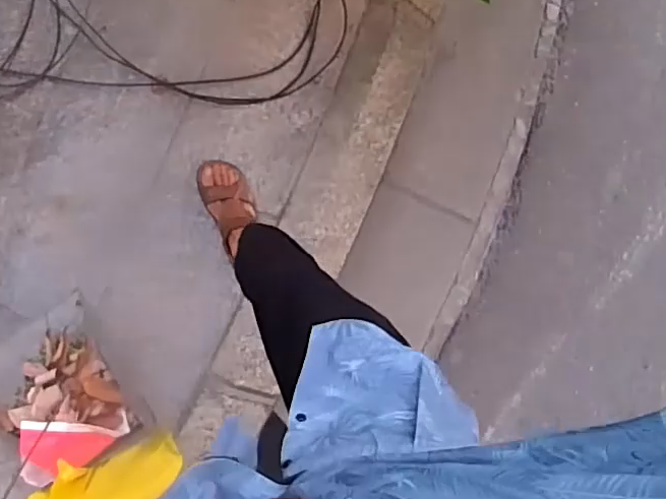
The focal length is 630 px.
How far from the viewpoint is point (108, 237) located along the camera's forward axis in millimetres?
1378

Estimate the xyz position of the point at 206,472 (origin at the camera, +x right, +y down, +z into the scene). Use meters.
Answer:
(-0.095, 0.189, 0.497)

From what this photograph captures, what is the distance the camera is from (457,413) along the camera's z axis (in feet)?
2.160

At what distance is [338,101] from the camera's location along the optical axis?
1469mm

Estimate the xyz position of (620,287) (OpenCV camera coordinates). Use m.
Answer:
(0.906, 0.140, 1.794)

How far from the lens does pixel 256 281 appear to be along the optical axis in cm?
91.3

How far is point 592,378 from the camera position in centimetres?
179.6

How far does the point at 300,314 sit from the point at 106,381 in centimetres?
53.4

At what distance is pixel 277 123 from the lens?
56.39 inches

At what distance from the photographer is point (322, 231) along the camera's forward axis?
1497 mm

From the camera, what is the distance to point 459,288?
1679 millimetres

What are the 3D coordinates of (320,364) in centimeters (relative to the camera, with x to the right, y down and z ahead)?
(-1.0, 13.3, 72.3)

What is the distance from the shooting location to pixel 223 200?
137.9cm
